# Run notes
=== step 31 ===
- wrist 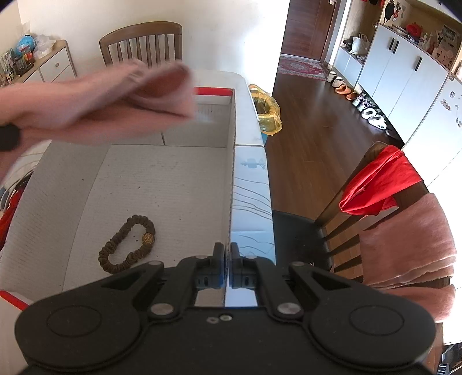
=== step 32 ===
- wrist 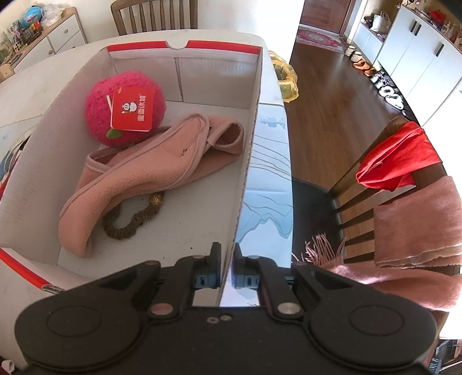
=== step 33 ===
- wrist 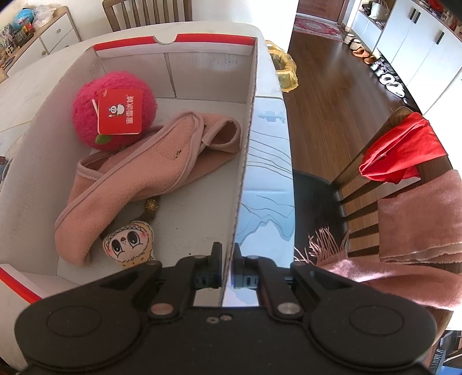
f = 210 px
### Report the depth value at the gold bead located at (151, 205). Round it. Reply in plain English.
The gold bead located at (151, 205) has a depth from the camera of 21 cm.

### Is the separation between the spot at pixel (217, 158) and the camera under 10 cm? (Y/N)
N.

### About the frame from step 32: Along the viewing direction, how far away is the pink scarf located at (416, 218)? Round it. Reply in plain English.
The scene depth at the pink scarf located at (416, 218) is 26 cm.

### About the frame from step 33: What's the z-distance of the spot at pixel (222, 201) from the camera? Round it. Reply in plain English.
From where the picture was taken, the spot at pixel (222, 201) is about 22 cm away.

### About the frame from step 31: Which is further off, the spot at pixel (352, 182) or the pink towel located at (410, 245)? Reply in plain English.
Between the spot at pixel (352, 182) and the pink towel located at (410, 245), the greater distance from the camera belongs to the spot at pixel (352, 182).

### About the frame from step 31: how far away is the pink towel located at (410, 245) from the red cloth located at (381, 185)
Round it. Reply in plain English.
Between the red cloth located at (381, 185) and the pink towel located at (410, 245), the distance is 14 cm.

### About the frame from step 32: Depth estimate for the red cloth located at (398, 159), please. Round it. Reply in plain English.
The camera is separated from the red cloth located at (398, 159) by 31 cm.

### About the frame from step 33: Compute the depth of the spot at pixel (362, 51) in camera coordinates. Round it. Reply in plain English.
The spot at pixel (362, 51) sits 164 cm from the camera.

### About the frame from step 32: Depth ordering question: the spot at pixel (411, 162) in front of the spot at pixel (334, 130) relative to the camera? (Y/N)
Y.

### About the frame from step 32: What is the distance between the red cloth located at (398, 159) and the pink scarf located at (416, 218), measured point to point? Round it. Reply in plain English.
The segment joining the red cloth located at (398, 159) and the pink scarf located at (416, 218) has a length of 12 cm.

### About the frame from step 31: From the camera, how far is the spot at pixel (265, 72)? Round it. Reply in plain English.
Measured from the camera, the spot at pixel (265, 72) is 113 cm away.

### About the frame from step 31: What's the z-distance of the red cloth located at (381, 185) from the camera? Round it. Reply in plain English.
The z-distance from the camera to the red cloth located at (381, 185) is 35 cm.

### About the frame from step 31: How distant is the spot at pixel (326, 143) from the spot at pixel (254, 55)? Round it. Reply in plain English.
In the real scene, the spot at pixel (254, 55) and the spot at pixel (326, 143) are separated by 81 cm, point to point.

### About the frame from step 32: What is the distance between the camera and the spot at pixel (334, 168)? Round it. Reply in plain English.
The distance between the lens and the spot at pixel (334, 168) is 113 cm.

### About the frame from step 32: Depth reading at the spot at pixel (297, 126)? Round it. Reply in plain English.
The spot at pixel (297, 126) lies at roughly 123 cm from the camera.

